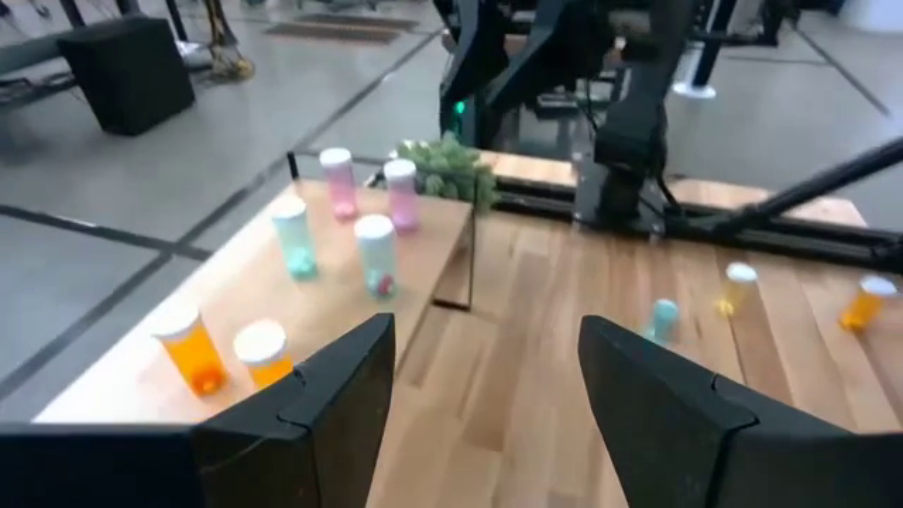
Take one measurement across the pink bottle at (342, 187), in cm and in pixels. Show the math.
Actual size ~ 6.6 cm
Endpoints: (333, 149), (350, 217)
Apparent size = sqrt((350 - 333)**2 + (217 - 149)**2) = 70 px
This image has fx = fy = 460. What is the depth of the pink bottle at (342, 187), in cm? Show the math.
Distance from the camera = focal length * actual size / apparent size = 460 * 6.6 / 70 = 43.4 cm
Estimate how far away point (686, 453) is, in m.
0.068
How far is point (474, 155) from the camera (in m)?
0.574
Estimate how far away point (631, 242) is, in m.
0.634
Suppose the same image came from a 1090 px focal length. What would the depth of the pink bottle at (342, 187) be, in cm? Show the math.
Distance from the camera = focal length * actual size / apparent size = 1090 * 6.6 / 70 = 102.8 cm
